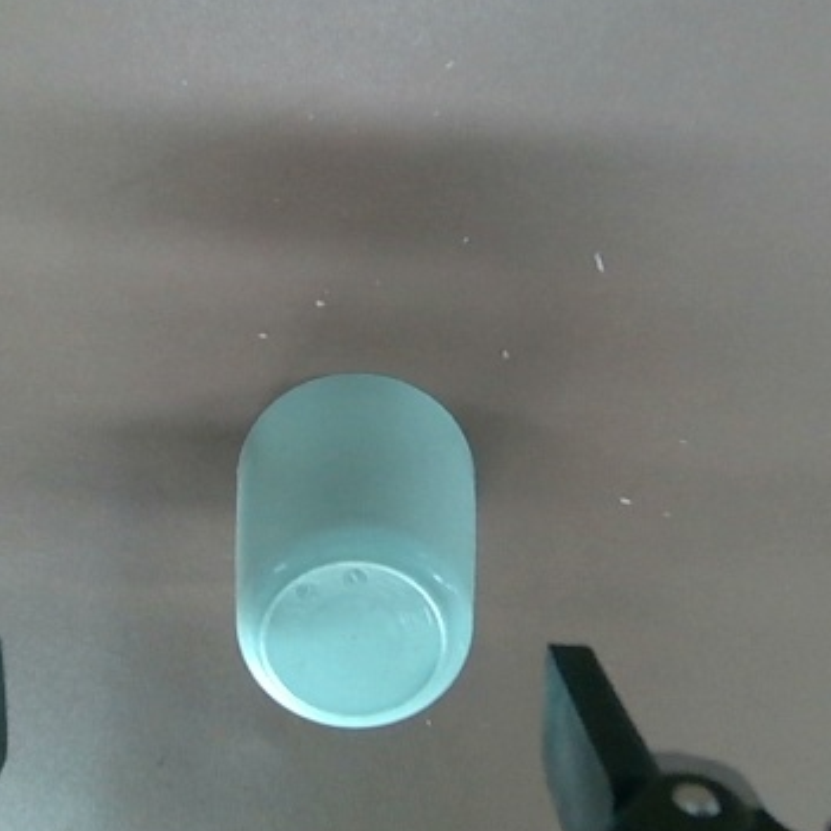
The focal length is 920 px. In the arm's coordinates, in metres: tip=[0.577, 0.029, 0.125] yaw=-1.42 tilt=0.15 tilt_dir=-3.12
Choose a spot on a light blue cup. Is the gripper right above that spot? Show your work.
Light blue cup: pixel (356, 469)
Spot straight below the gripper: (301, 521)
Offset right in the image ~ 0.013 m
Offset up in the image ~ 0.003 m
Image right, in the arm's axes = (cos(yaw), sin(yaw)) = (cos(-1.42), sin(-1.42)) = (0.150, -0.989)
Image up, in the arm's axes = (-sin(yaw), cos(yaw)) = (0.989, 0.150)
Move = offset right * image right + offset up * image up = 0.013 * (0.150, -0.989) + 0.003 * (0.989, 0.150) = (0.005, -0.012) m
New position = tip + move = (0.577, 0.029) + (0.005, -0.012) = (0.582, 0.017) m
Distance to move = sqrt(0.005**2 + (-0.012)**2) = 0.013 m
Lined up (within 0.02 m)? 0.013 < 0.02, so yes
